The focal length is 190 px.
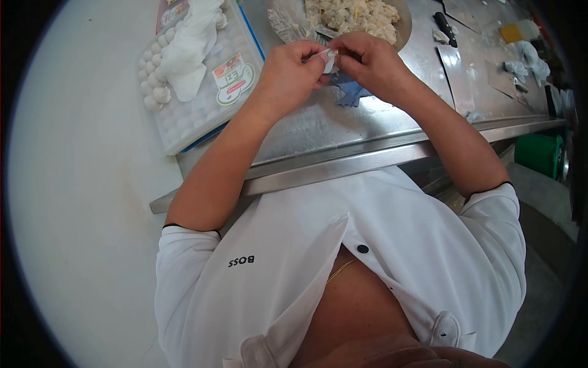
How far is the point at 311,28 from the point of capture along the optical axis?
0.33 meters

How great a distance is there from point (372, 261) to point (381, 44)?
0.23 m

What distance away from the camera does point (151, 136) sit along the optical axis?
340 millimetres

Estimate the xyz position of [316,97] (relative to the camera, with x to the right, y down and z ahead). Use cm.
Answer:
(4.2, -17.6, 38.6)

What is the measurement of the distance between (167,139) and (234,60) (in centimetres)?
23.8

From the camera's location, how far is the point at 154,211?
1.124ft

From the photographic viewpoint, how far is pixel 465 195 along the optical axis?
0.21 meters

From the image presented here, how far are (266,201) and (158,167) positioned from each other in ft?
0.98

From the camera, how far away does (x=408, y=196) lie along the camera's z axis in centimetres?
20.6

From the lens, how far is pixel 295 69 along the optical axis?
0.605 feet

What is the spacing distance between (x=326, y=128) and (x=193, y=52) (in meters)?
0.34

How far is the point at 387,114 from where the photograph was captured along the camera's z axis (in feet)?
1.24

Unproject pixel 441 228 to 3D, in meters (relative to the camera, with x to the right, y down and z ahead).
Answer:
(0.158, 0.055, 0.156)

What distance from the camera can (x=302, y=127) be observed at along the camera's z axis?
40.9 cm

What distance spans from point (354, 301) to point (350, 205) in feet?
0.36

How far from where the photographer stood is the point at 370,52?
6.73 inches

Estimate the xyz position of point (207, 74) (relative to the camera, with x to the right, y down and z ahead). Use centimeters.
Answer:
(-18.4, -21.2, 31.4)
